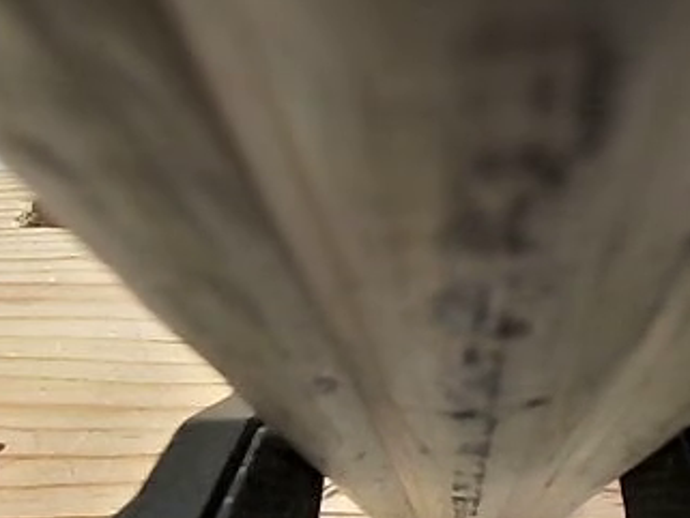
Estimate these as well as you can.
Out of the spot at x=686, y=435 and the spot at x=314, y=170, closest to the camera is the spot at x=314, y=170.
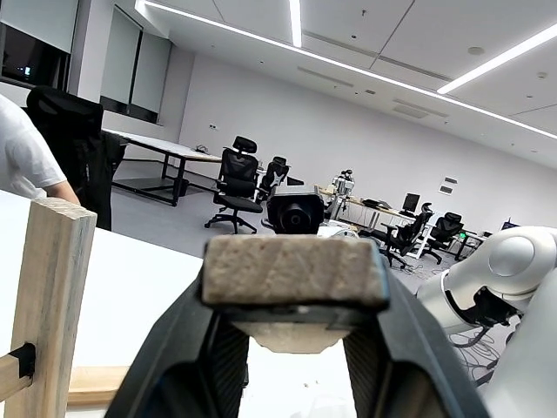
Out of the spot at x=181, y=303 and the spot at x=69, y=356, closest to the camera is the spot at x=181, y=303.
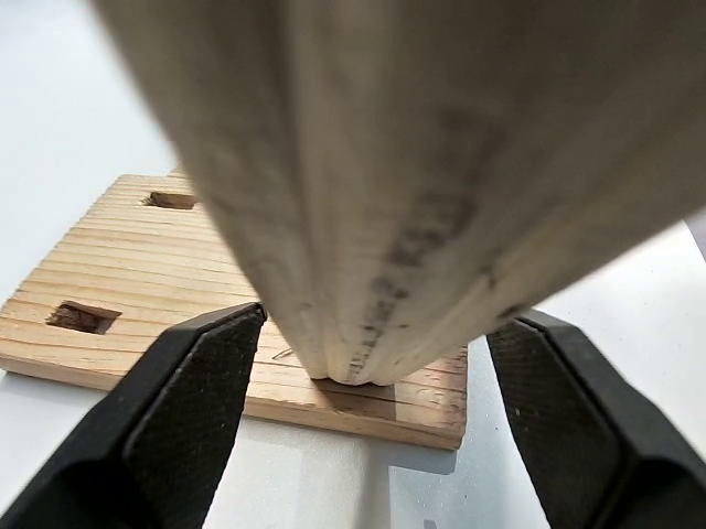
Out of the spot at x=404, y=438 and the spot at x=678, y=327, closest to the camera is the spot at x=404, y=438.
